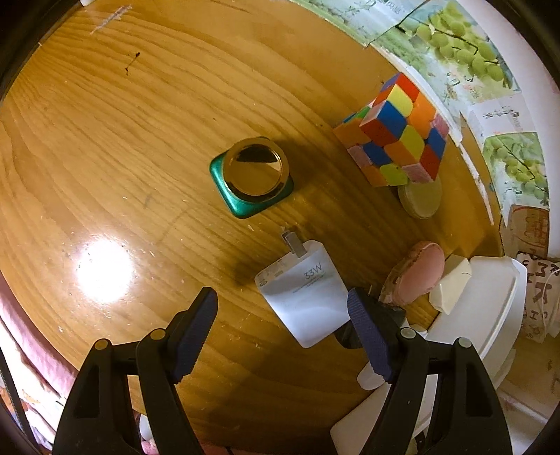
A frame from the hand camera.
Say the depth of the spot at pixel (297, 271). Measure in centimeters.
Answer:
I'd say 11.9 cm.
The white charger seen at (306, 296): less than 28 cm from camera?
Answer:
yes
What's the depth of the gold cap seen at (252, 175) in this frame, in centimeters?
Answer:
I'd say 9.3 cm.
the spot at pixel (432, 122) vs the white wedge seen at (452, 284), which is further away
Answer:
The white wedge seen at (452, 284) is the farther one.
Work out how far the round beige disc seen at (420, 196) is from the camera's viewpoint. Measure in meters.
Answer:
It's about 0.148 m away.
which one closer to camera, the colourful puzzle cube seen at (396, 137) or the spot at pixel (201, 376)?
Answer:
The colourful puzzle cube seen at (396, 137), I think.
